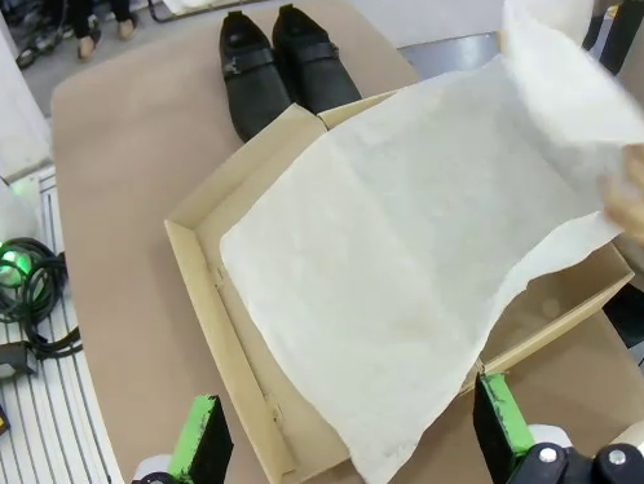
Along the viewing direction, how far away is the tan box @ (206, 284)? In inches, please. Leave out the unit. 20.4
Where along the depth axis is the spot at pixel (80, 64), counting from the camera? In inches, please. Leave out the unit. 86.9
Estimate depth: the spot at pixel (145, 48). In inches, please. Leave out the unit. 31.4
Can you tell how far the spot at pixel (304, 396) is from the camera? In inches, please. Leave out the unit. 17.3
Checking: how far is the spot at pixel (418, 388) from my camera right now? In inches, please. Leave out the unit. 14.9
